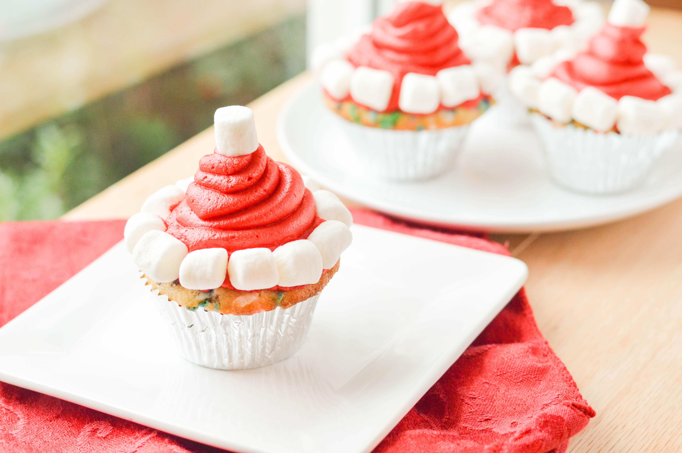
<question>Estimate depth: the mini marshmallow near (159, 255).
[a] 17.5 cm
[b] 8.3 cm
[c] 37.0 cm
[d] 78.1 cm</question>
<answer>c</answer>
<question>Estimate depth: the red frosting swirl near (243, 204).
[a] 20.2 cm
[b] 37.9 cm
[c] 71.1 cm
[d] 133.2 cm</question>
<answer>b</answer>
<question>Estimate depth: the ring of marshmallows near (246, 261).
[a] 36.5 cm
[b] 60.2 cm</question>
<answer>a</answer>
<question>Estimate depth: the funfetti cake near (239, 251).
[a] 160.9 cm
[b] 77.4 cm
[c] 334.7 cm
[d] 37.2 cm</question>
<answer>d</answer>
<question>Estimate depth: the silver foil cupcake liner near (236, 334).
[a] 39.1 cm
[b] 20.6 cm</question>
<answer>a</answer>
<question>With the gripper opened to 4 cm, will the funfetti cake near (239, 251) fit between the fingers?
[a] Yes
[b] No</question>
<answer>b</answer>
